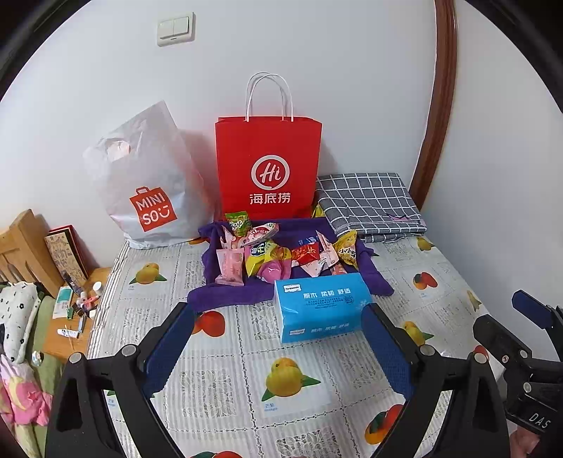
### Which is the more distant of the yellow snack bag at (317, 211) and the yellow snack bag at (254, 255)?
the yellow snack bag at (317, 211)

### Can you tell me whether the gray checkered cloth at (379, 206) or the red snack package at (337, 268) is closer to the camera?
the red snack package

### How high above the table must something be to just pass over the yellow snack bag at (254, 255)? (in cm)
6.5cm

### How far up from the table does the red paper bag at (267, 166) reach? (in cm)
26.7cm

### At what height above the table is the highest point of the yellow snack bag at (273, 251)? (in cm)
6.6cm

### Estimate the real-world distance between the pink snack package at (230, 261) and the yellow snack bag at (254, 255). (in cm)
4.6cm

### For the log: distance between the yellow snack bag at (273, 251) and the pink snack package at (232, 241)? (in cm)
8.4cm

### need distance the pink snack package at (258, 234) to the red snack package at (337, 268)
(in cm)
17.4cm

